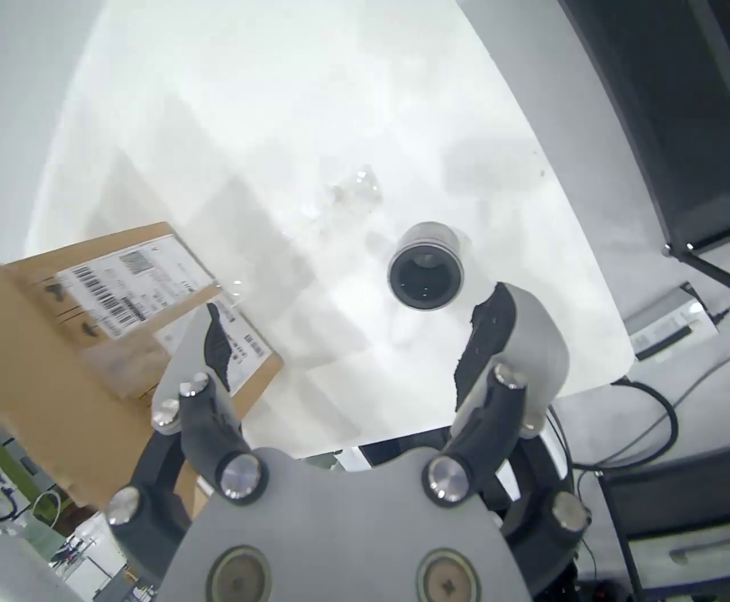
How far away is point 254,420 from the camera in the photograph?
1.511ft

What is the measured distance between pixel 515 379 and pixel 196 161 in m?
0.344

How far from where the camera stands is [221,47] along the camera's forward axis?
0.229m

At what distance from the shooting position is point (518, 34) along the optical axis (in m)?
0.592

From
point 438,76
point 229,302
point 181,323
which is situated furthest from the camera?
point 229,302

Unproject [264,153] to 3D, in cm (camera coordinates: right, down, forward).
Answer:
(-8.4, -13.3, 25.9)

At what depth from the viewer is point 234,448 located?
2.58 inches

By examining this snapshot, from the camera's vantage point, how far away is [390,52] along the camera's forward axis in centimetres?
19.1

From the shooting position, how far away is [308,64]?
21.3cm

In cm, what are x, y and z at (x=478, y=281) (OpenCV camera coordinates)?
(11.5, -0.9, 24.4)

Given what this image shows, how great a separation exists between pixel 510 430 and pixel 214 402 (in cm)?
7.9

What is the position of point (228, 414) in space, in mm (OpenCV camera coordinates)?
(-35, 35, 77)

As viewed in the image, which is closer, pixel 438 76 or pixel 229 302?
pixel 438 76

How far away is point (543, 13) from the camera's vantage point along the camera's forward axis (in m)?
0.549

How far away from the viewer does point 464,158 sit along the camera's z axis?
20.6 centimetres

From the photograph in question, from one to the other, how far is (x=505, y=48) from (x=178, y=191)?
2.684 feet

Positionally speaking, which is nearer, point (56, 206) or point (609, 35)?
point (56, 206)

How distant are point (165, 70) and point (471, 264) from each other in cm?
35.2

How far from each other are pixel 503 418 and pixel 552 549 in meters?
0.029

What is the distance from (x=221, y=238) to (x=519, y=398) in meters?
0.331

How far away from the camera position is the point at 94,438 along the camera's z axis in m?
0.185

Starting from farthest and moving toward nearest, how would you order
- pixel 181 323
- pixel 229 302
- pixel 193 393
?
pixel 229 302 → pixel 181 323 → pixel 193 393

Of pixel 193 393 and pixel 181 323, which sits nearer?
pixel 193 393
